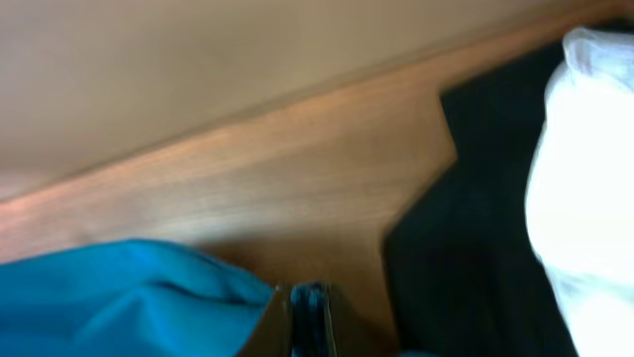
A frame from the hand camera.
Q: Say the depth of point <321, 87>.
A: ~34.0 cm
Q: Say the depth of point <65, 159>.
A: ~39.6 cm
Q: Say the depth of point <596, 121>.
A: ~23.8 cm
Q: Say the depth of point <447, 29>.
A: ~28.5 cm
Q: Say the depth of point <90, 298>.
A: ~27.2 cm
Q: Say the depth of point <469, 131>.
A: ~27.7 cm
